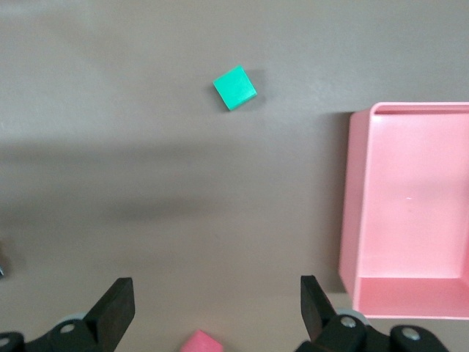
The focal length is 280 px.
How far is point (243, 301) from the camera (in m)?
0.546
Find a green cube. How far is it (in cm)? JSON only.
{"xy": [235, 86], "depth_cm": 42.0}
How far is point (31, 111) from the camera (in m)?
0.487
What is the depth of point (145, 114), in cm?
48.1
